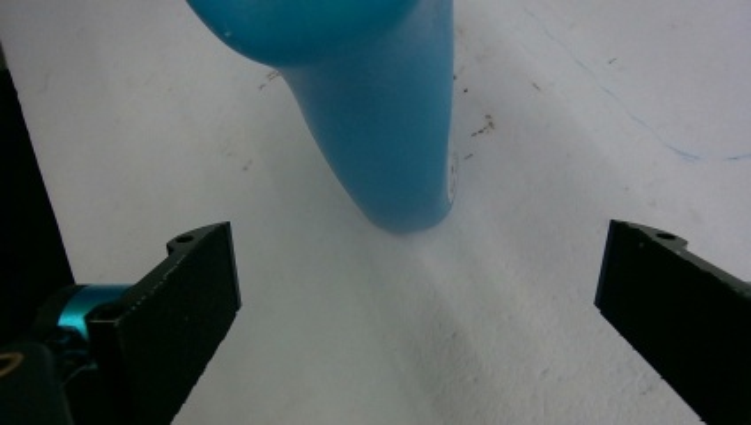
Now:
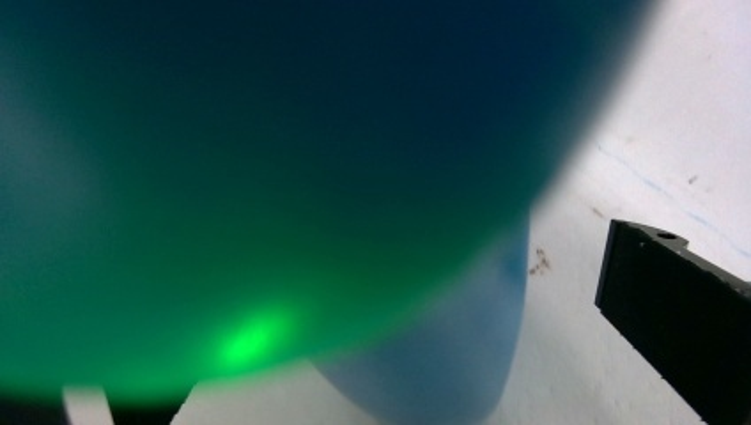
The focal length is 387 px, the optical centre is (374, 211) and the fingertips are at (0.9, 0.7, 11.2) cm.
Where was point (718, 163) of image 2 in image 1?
[635, 47]
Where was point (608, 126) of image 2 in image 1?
[553, 10]
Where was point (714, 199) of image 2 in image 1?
[625, 77]
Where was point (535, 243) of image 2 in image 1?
[485, 110]
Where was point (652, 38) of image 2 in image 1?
out of view
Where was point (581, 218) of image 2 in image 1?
[522, 90]
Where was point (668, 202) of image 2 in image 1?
[590, 79]
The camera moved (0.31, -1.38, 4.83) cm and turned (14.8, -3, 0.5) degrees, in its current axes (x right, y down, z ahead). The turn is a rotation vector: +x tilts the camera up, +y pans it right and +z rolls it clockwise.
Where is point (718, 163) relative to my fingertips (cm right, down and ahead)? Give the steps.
Match in image 1: (635, 47)
Lens distortion: small
With the camera's turn undone = (635, 47) rotated by (-14.8, 3, -0.5) degrees = (644, 150)
Shift in x = 644 - 718 = -74 px
Pixels from centre = 644 - 374 = 270 px
Depth = (focal length * move right - pixels from centre * move ahead) / shift = (387 * 0.31 - 270 * 4.83) / (-74) = (119.97 - 1304.1) / (-74) = -1184.13 / (-74) = 16.0 cm
Right of the camera: about 14.4 cm
Down from the camera: about -2.0 cm
Offset = (right, down, depth) - fingertips = (14.4, -2.0, 16.0) - (0.9, 0.7, 11.2) = (13.5, -2.7, 4.8) cm
If I closed now, would that point be between the fingertips? no
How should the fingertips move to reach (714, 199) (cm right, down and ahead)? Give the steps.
Match in image 1: (625, 77)
Lens distortion: small
With the camera's turn undone = (625, 77) rotated by (-14.8, 3, -0.5) degrees = (639, 177)
Shift in x = 639 - 714 = -75 px
Pixels from centre = 639 - 374 = 265 px
Depth = (focal length * move right - pixels from centre * move ahead) / shift = (387 * 0.31 - 265 * 4.83) / (-75) = (119.97 - 1279.95) / (-75) = -1159.98 / (-75) = 15.5 cm
Right of the camera: about 13.8 cm
Down from the camera: about -0.5 cm
Offset = (right, down, depth) - fingertips = (13.8, -0.5, 15.5) - (0.9, 0.7, 11.2) = (12.9, -1.2, 4.3) cm
If I closed now, would that point be between the fingertips? no
